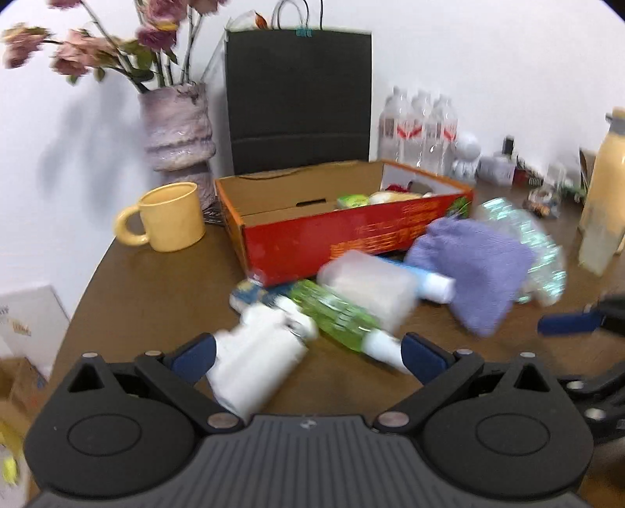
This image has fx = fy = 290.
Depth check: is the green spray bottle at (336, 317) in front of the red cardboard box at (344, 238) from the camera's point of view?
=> yes
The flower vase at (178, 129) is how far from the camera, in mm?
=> approximately 404 mm
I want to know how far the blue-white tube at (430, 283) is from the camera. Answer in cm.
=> approximately 27.4 cm
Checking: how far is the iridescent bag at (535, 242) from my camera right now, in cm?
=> approximately 24.1 cm
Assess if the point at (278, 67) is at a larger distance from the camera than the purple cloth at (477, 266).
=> yes
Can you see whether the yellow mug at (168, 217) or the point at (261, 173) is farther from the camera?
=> the point at (261, 173)
